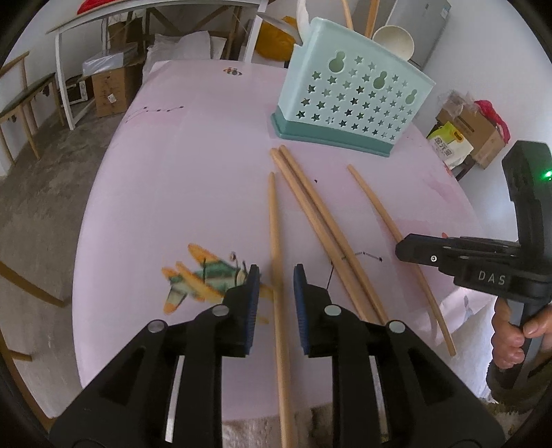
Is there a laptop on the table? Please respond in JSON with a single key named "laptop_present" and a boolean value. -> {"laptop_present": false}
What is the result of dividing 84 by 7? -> The result of dividing 84 by 7 is 12.
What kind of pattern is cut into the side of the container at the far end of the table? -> Star- or flower-shaped holes
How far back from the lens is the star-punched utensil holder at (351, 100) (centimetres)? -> 20 cm
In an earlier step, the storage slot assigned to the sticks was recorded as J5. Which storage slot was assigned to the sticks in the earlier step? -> The sticks were assigned to storage slot J5.
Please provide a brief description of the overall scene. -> A black gripper reaches over a pale table on which several long, thin wooden sticks are lying. A container with utensils standing in it is at the far end of the table, and a hand is visible at the right edge. Chairs and boxes can be seen in the background.
